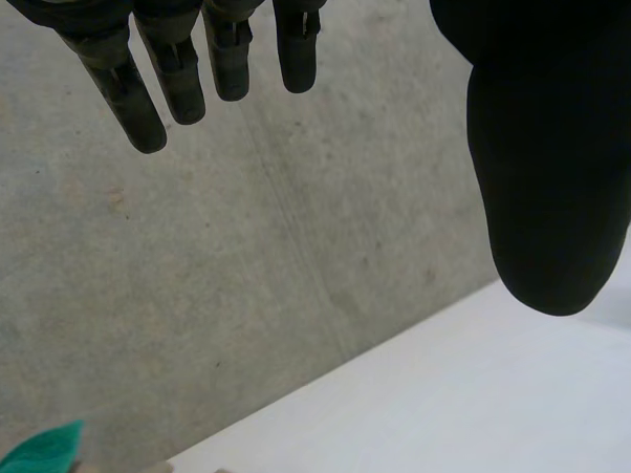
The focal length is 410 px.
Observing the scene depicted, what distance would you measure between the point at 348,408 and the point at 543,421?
0.832 feet

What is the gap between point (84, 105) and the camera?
2.051ft

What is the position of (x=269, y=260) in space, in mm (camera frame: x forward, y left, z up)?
(704, 78, -41)

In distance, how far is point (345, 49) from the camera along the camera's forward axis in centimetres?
76.2

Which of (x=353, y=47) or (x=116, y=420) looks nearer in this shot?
(x=116, y=420)

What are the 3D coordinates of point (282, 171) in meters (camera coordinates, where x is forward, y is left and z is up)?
(0.717, 0.058, 0.113)

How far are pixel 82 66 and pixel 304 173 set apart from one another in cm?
38.7

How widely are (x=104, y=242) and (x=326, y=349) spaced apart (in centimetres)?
40.7

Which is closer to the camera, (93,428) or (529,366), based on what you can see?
(529,366)

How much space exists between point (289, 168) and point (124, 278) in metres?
0.33

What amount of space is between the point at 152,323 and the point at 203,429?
192mm

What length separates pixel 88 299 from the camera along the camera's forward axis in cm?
61.6

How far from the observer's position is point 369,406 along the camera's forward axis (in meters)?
0.55

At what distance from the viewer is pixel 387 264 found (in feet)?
2.53

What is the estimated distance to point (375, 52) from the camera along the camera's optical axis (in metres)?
0.78

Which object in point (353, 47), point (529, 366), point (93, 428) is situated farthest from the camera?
point (353, 47)

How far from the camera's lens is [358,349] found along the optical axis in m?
0.75

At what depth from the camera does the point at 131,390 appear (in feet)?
2.06

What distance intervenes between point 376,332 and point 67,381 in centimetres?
50.9

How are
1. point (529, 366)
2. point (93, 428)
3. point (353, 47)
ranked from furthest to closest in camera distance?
1. point (353, 47)
2. point (93, 428)
3. point (529, 366)

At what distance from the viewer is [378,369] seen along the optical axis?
2.142 feet

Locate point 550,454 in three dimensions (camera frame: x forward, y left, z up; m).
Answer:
(0.355, -0.203, -0.189)

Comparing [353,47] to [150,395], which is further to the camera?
[353,47]
